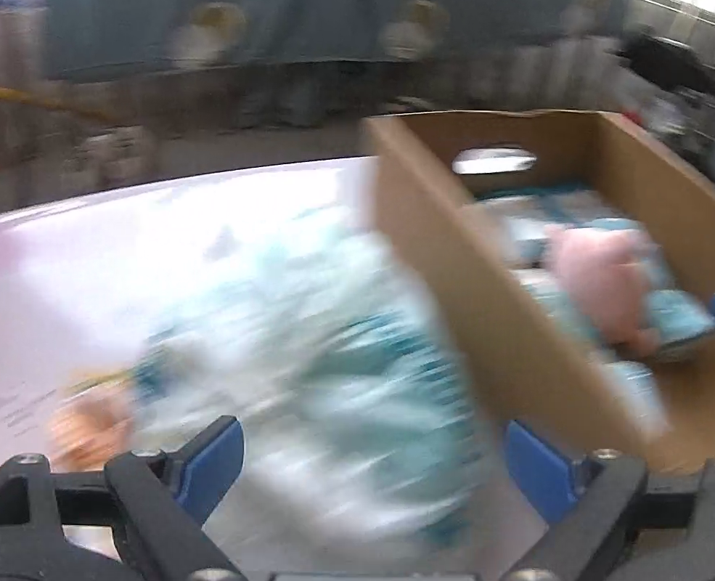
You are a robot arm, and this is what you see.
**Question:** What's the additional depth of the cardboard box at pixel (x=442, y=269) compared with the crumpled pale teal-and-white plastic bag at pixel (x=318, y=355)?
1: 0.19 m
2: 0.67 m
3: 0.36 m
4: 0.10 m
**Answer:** 4

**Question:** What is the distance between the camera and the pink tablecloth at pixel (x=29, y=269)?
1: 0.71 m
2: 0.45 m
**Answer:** 2

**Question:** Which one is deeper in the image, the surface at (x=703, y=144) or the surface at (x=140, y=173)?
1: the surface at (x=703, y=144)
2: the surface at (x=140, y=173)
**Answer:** 1

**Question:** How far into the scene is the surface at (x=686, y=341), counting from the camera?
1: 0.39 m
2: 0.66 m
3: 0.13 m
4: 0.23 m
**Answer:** 1

